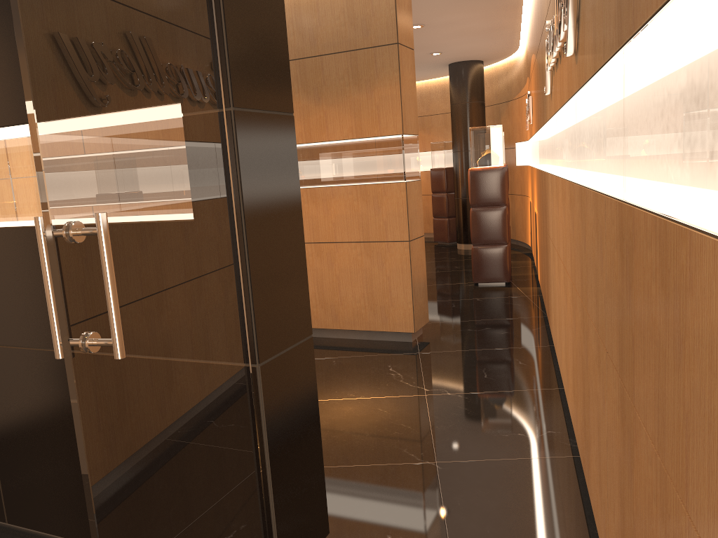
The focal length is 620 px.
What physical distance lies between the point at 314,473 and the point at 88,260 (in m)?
1.51

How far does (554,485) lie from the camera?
9.94 feet

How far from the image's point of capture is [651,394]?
1.39m

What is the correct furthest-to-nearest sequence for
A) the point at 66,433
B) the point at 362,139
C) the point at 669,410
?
the point at 362,139 > the point at 66,433 > the point at 669,410

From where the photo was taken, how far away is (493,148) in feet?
25.2

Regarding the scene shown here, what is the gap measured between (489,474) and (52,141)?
265 centimetres

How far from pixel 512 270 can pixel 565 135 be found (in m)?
5.67

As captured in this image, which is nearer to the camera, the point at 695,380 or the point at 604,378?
the point at 695,380

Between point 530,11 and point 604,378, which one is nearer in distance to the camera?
point 604,378

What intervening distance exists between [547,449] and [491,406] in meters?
0.67

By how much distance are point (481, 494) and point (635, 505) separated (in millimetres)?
1449

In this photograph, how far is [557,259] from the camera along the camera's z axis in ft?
14.0

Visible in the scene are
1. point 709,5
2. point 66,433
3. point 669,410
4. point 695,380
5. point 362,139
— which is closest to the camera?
point 709,5

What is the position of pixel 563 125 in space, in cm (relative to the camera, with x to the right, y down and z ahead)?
(115, -81, 350)

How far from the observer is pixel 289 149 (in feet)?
7.75

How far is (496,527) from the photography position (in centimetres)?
271

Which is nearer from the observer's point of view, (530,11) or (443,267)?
(530,11)

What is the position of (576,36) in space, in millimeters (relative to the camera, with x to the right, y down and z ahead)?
(926, -989, 2646)

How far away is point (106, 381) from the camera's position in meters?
1.41

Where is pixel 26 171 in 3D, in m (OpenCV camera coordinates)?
(-1.32, -0.39, 2.48)

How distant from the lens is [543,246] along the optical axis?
20.0 feet

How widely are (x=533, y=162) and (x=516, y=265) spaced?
1.82 m

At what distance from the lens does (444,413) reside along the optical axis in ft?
13.1
